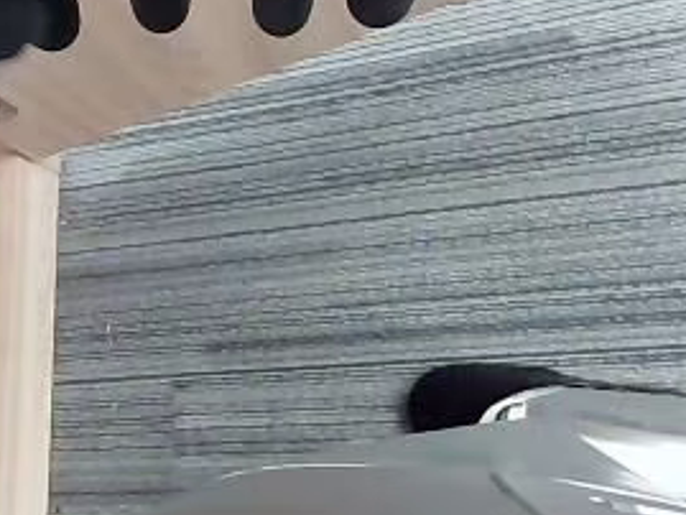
What's the z-distance of the point at (177,488) from the camera?
a. 0.631 m
b. 0.362 m
a
I want the one farther from the camera, the point at (343,500) or the point at (465,274).
a. the point at (465,274)
b. the point at (343,500)
a
Which one is deeper in the image, the point at (378,493) or the point at (360,256)?
a. the point at (378,493)
b. the point at (360,256)
b
